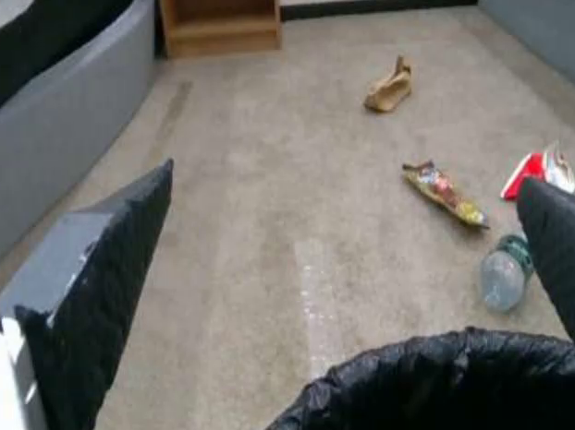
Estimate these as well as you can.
Input: How far off is the tan scrap at [390, 86] from whoever took this picture? Round it.
Output: 115 cm
Input: Ranking the spot at [506, 62] and the spot at [491, 15] by distance from the camera, which comes out farther?
Output: the spot at [491, 15]
Input: Say the depth of the spot at [244, 153]. Round it.
Output: 103 cm
Input: Estimate depth: the spot at [133, 166]. Round it.
Output: 103 cm
Input: Which has the larger distance to the camera, the yellow-brown snack wrapper at [445, 195] or the spot at [106, 119]?
Output: the spot at [106, 119]
